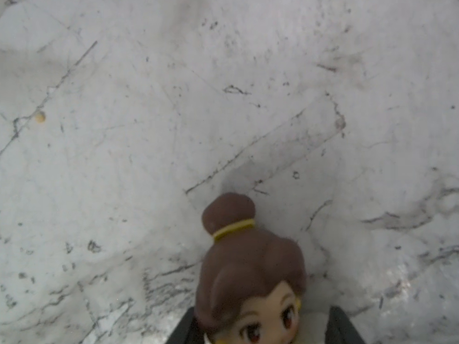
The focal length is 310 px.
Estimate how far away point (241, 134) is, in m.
0.106
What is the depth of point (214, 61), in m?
0.105
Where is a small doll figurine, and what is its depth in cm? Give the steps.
Pixel: (254, 277)
Edges: (197, 320), (299, 310)
Size in the image = √((299 - 197)² + (320 - 310)²) = 102 px
True size ≈ 2.8 cm
Depth = focal length × true size / size in the image = 310 × 2.8 / 102 = 8.5 cm
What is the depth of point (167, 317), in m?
0.112
